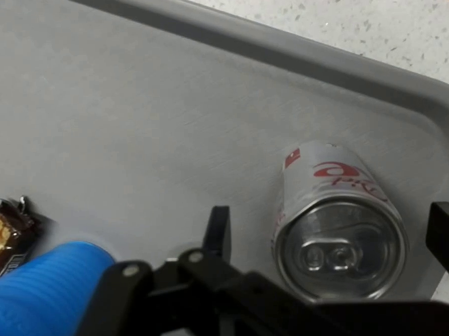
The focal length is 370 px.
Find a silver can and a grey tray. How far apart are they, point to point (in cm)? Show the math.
Silver can: at (338, 242), depth ≈ 14.7 cm
Grey tray: at (123, 119), depth ≈ 24.9 cm
Offset in the image plane ≈ 14.0 cm
Depth offset = 24.9 - 14.7 = 10.2 cm
Straight-line distance = √(offset in the image plane² + depth offset²) = √(14.0² + 10.2²) = 17.3 cm
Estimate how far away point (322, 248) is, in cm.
14.8
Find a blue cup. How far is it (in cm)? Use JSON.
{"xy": [17, 316], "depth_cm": 18.7}
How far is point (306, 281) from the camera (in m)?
0.153
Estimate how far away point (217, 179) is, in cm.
25.6
